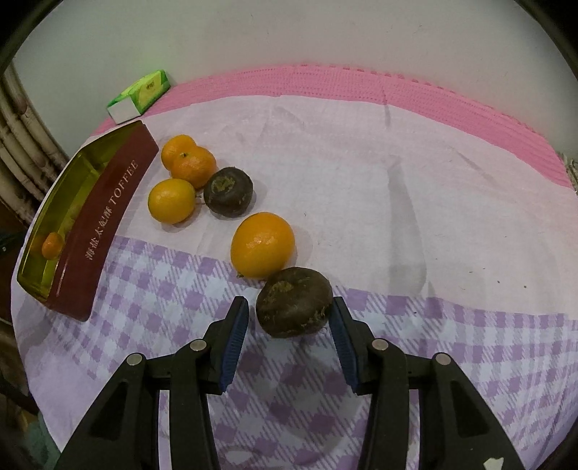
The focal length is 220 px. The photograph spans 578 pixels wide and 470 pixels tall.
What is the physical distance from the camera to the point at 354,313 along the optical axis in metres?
0.120

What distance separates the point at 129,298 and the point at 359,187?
201mm

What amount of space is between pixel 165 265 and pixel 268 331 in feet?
0.324

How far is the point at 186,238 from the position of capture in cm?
15.9

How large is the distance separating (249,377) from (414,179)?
0.190 metres

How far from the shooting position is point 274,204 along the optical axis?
16.3 cm

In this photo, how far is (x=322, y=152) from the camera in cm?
18.4

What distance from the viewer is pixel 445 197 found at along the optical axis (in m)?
0.149

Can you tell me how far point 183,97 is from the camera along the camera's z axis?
0.313 metres

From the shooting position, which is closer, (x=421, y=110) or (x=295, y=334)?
(x=295, y=334)

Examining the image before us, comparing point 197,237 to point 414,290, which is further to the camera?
point 197,237

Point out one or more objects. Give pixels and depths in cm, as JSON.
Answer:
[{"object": "large orange", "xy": [263, 243], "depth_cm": 11.5}, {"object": "dark brown fruit", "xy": [294, 307], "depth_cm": 9.3}, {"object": "worktop", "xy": [397, 217], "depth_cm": 14.5}]

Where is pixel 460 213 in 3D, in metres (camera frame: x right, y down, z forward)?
(0.142, -0.026, 0.140)

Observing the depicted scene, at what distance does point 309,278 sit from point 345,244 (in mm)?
51

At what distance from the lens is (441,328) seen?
0.104 meters

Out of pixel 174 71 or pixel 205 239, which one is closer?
pixel 205 239

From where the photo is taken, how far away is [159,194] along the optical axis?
0.469 feet

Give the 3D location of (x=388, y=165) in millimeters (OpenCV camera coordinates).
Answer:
(87, -70, 170)
